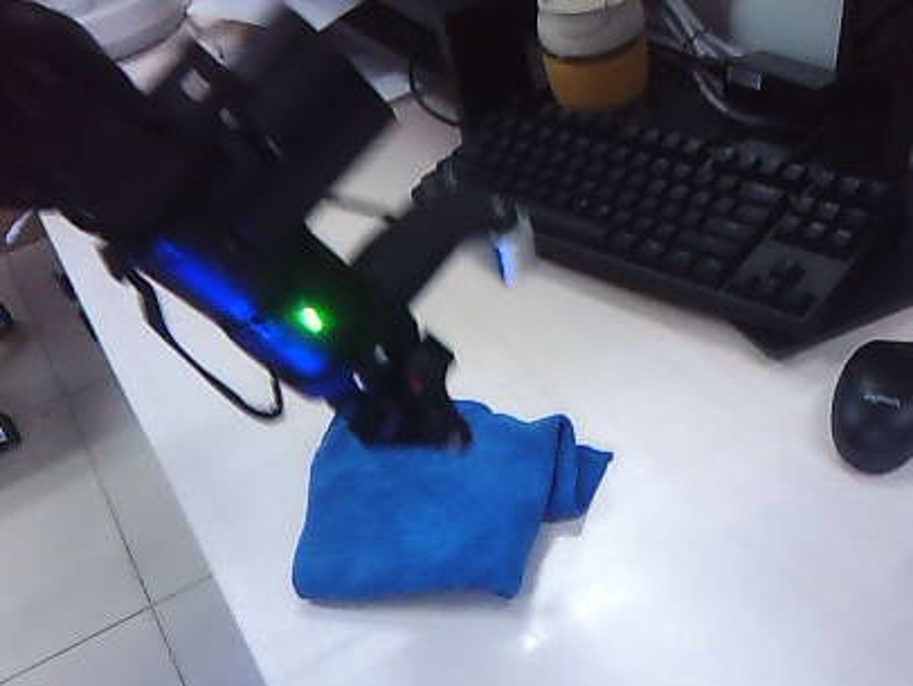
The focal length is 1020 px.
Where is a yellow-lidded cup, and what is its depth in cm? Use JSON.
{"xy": [594, 39], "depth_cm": 80.8}
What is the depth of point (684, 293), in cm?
70.0
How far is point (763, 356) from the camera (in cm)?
68.3
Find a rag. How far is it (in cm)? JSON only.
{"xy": [444, 507], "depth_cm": 59.1}
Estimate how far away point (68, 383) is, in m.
1.904
